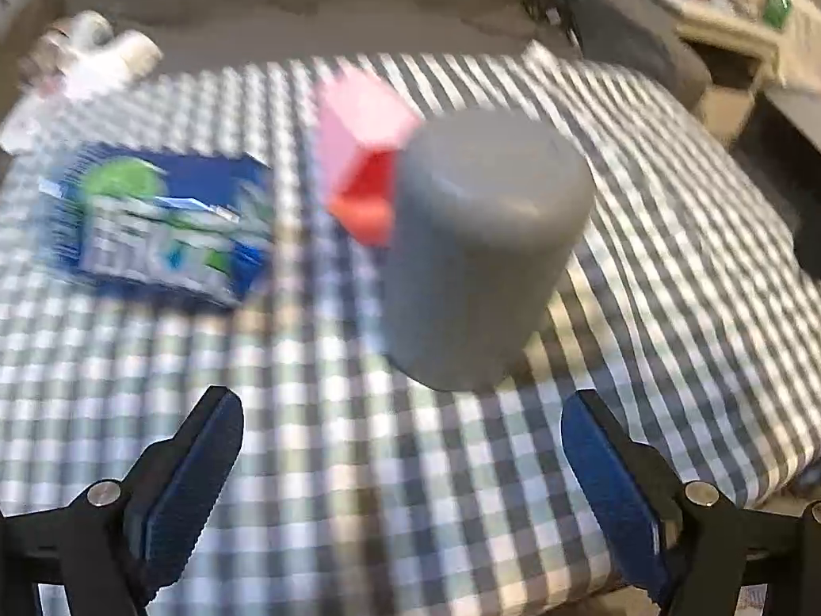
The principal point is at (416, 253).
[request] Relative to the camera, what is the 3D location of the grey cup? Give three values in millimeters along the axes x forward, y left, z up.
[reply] (141, -23, 5)
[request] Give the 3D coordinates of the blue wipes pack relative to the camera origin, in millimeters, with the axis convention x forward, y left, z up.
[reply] (178, 97, 17)
